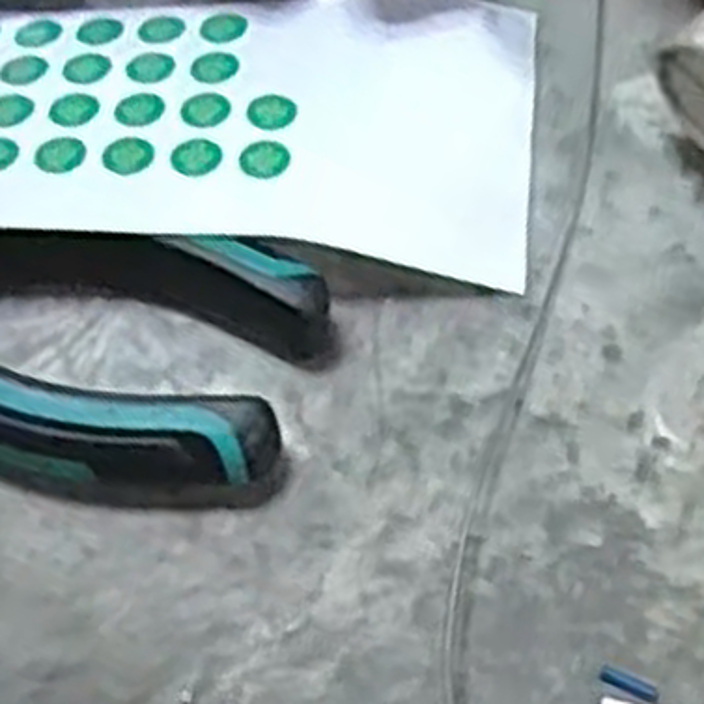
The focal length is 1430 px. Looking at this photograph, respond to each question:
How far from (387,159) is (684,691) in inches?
4.60

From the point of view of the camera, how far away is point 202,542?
257mm

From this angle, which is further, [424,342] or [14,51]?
[14,51]

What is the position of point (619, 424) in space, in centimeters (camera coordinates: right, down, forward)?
(4.9, 1.3, 26.0)

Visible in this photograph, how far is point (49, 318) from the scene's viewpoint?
0.284 meters

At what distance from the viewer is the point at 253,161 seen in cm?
27.6

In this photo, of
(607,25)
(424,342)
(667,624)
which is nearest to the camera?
(667,624)

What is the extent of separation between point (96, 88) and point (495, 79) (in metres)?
0.081

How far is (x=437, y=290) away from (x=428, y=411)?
0.086 feet

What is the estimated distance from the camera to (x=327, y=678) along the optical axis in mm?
243

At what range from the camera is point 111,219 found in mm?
271

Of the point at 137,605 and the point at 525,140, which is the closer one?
the point at 137,605

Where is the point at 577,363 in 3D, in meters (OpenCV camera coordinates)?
(0.043, 0.002, 0.267)

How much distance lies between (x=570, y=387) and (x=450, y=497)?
3.1 centimetres

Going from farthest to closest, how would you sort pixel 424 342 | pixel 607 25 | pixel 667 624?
pixel 607 25 → pixel 424 342 → pixel 667 624

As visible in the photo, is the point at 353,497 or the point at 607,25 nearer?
the point at 353,497

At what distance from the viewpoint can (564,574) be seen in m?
0.248

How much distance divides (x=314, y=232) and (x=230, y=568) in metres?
0.065

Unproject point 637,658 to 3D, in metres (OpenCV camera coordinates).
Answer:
(0.049, 0.052, 0.240)

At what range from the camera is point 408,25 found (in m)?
0.300

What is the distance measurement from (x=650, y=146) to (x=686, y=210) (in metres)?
0.017

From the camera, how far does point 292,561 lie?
0.254m

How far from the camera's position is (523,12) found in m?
0.306
